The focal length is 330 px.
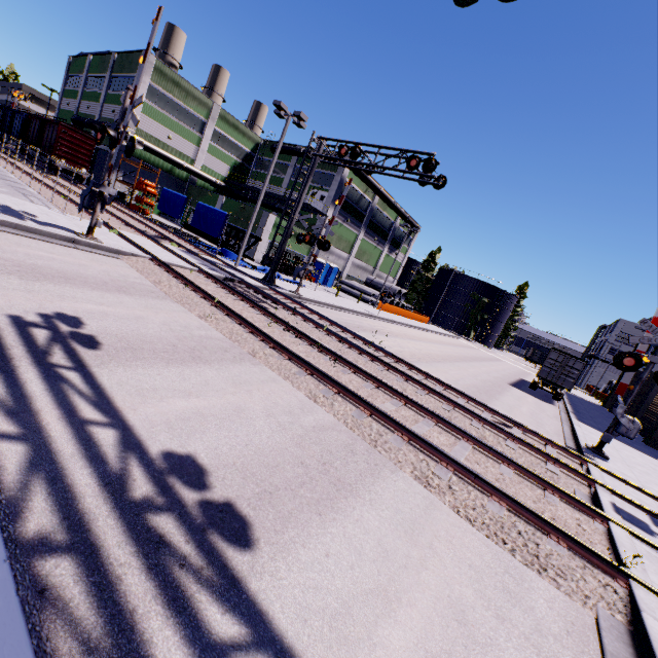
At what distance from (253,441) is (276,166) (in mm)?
46917

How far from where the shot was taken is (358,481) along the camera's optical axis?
15.7ft

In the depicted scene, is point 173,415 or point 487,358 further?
point 487,358

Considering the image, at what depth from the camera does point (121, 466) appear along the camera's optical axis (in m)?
3.37

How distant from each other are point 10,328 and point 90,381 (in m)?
1.73

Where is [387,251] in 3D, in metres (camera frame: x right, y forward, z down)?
(9.41, 53.31, -12.58)

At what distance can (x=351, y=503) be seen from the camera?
4.27m

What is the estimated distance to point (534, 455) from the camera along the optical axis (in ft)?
29.8

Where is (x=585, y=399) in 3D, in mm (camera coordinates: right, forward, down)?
(29068, 37281, 7981)

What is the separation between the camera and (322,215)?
39.0 meters

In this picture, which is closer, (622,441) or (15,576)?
(15,576)

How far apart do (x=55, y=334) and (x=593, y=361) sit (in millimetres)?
86287

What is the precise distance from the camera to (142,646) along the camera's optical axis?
2.12m

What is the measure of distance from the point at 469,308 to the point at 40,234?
71.3 metres

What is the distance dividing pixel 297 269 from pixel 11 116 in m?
54.1

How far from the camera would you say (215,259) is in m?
20.8

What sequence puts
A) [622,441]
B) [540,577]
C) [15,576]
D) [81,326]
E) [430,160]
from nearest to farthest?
1. [15,576]
2. [540,577]
3. [81,326]
4. [430,160]
5. [622,441]

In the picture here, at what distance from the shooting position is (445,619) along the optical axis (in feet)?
10.5

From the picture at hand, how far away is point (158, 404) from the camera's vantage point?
15.1 ft

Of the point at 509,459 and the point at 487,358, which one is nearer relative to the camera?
the point at 509,459

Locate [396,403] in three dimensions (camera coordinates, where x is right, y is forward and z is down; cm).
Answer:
(175, 854, 193)

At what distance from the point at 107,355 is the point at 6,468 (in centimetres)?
266

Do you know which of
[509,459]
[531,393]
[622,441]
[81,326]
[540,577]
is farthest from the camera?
[531,393]
